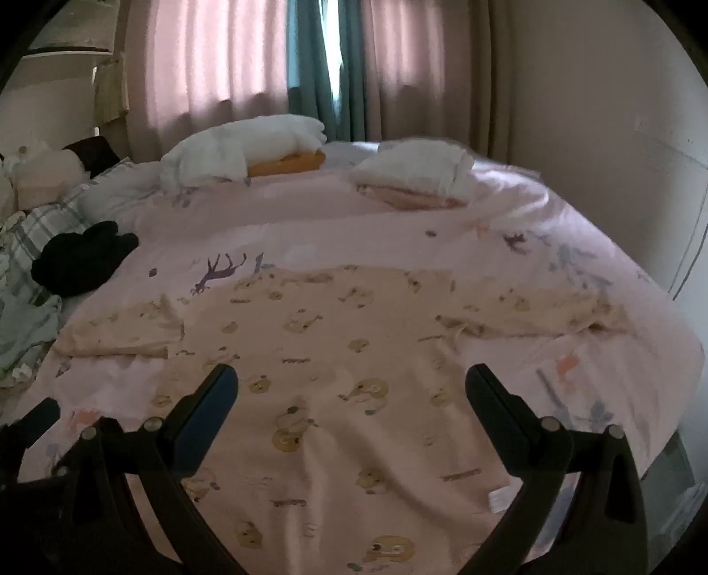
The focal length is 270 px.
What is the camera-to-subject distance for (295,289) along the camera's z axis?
0.39m

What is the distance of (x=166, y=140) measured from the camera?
104.8 centimetres

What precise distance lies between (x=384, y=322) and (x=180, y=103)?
5.078 feet

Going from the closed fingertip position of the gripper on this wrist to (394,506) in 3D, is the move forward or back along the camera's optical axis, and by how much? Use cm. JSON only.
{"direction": "forward", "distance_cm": 2.6}

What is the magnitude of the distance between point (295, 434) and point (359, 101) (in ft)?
4.33

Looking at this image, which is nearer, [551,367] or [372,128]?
[551,367]

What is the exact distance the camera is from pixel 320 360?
0.917ft

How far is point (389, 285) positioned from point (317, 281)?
10.5 cm

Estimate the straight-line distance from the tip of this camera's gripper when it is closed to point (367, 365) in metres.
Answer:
0.15

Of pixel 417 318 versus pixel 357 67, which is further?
pixel 357 67

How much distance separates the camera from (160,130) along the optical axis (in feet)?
3.30

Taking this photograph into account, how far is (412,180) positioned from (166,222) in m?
0.67

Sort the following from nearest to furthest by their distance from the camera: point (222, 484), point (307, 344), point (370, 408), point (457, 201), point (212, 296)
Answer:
point (222, 484) → point (370, 408) → point (307, 344) → point (212, 296) → point (457, 201)

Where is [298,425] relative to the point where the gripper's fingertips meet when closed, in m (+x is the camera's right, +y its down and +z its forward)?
(-0.050, 0.083, 0.086)

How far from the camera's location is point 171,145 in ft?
3.51

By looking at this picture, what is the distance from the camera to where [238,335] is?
1.021 feet

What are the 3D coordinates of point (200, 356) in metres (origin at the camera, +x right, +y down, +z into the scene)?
(-0.183, 0.080, 0.281)

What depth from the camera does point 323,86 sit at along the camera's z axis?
1002mm

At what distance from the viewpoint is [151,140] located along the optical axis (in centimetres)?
101.6

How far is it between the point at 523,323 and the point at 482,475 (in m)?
0.21

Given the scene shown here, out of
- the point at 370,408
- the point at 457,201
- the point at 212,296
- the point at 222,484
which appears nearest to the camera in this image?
the point at 222,484

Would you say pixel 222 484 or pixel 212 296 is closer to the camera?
pixel 222 484

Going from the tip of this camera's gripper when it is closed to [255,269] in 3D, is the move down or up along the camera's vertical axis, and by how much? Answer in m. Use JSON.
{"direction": "up", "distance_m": 0.071}

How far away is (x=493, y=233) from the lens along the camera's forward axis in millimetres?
528

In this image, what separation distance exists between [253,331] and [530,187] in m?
0.83

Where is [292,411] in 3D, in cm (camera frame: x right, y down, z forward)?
(-5.7, 11.1, 22.7)

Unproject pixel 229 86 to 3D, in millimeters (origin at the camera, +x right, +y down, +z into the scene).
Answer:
(-628, -1022, 976)
